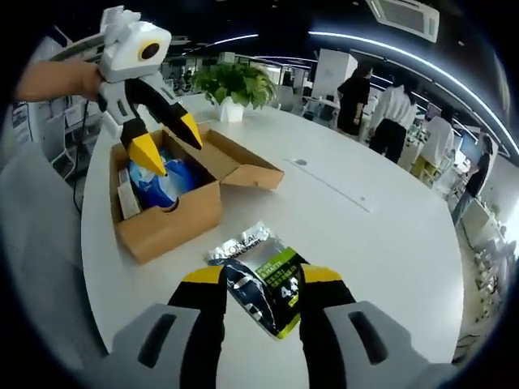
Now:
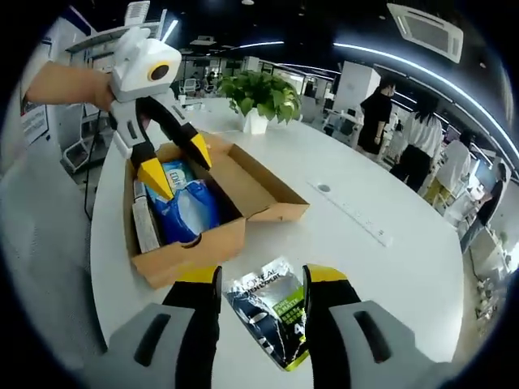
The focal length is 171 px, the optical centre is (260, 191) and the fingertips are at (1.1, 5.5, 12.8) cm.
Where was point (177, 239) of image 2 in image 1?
[157, 205]
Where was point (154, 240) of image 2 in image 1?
[137, 212]
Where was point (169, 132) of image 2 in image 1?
[157, 115]
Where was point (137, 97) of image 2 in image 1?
[126, 78]
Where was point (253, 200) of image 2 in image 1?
[226, 167]
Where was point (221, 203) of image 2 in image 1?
[198, 176]
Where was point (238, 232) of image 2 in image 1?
[213, 198]
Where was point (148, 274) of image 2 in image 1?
[132, 244]
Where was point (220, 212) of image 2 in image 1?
[196, 182]
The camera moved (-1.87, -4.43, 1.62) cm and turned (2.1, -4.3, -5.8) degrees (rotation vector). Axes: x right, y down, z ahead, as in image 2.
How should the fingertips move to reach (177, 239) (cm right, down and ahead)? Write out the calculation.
In image 1: (157, 205)
Lens distortion: too large to triangulate
Depth by eye ≈ 21.3 cm
Right of the camera ≈ -11.6 cm
Down from the camera ≈ 6.7 cm
From the fingertips = (right, down, depth) − fingertips = (-11.6, 6.7, 21.3) − (1.1, 5.5, 12.8) = (-12.7, 1.2, 8.5) cm
Is that point where the fingertips would close? no
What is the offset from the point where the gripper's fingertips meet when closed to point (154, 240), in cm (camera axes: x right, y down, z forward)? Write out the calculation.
In image 1: (137, 212)
Lens distortion: too large to triangulate
Depth by eye ≈ 18.7 cm
Right of the camera ≈ -13.8 cm
Down from the camera ≈ 6.3 cm
From the fingertips = (right, down, depth) − fingertips = (-13.8, 6.3, 18.7) − (1.1, 5.5, 12.8) = (-14.9, 0.8, 5.9) cm
Is that point where the fingertips would close? no
